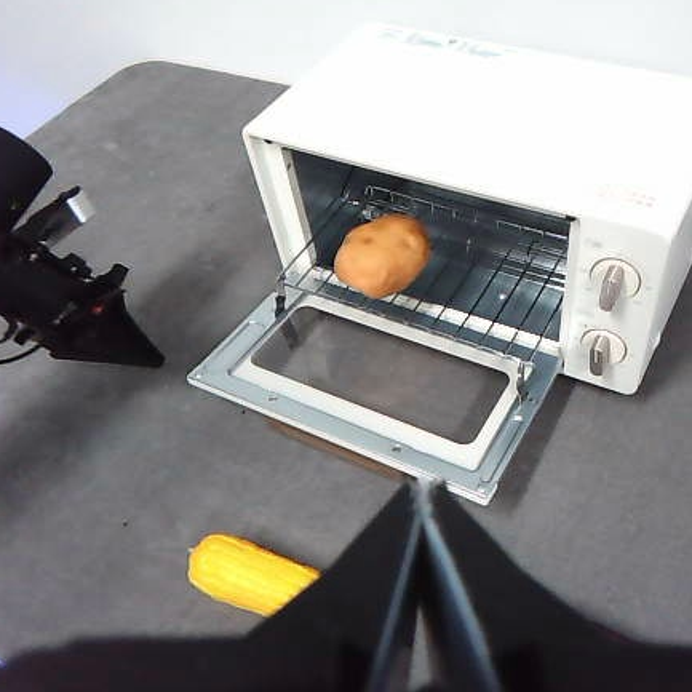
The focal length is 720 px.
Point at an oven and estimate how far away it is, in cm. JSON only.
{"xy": [555, 178], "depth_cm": 53.0}
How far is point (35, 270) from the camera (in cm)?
56.8
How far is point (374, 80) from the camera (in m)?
0.641
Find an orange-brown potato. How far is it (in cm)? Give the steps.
Location: (385, 251)
Edge pixels: (337, 276), (428, 237)
Apparent size = √((428 − 337)² + (276 − 237)²) = 99 px
Physical size ≈ 8.4 cm
Depth = focal length × physical size ÷ apparent size = 720 × 8.4 ÷ 99 = 61.1 cm
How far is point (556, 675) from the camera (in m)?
0.055
